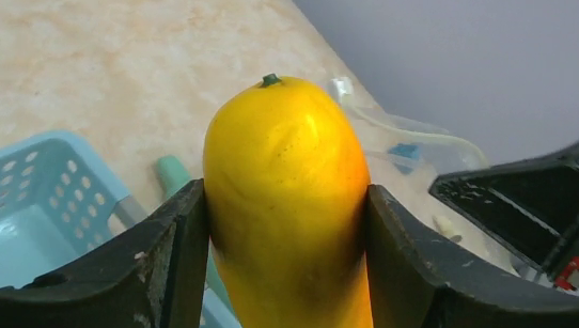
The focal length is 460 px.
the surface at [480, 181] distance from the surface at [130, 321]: 255 mm
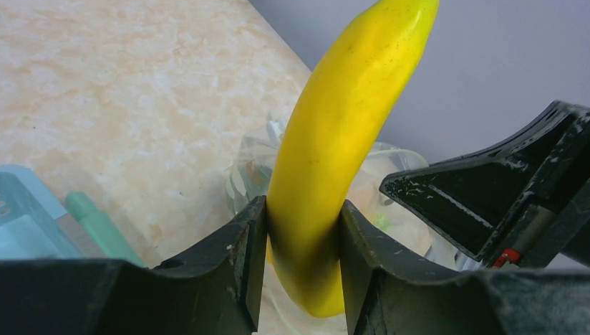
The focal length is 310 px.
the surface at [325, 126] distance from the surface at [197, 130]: 386 mm
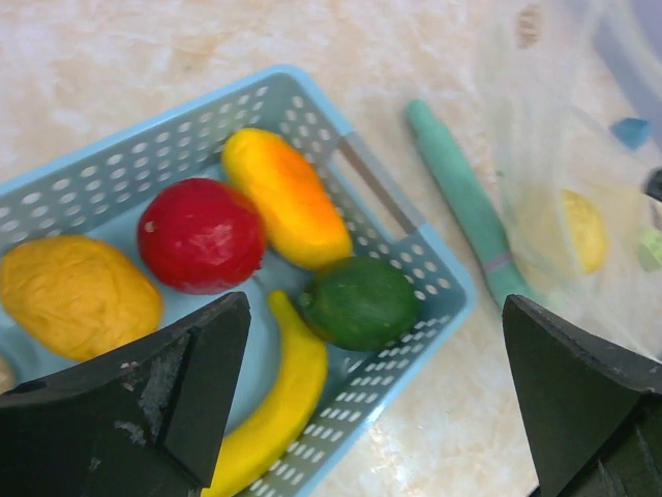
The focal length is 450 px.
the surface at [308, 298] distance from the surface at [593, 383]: 216 mm
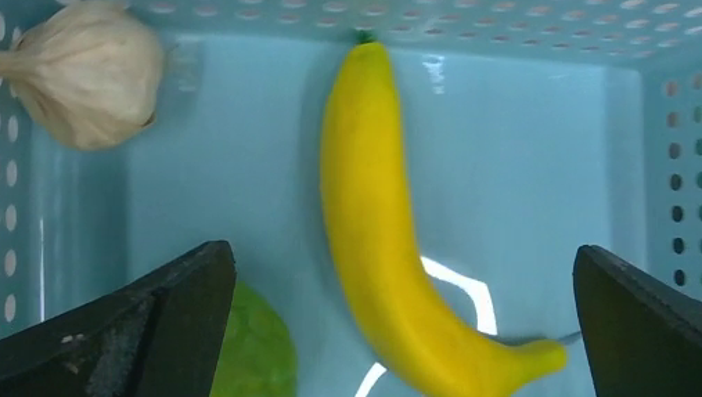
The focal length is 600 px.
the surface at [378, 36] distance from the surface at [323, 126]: 44 mm
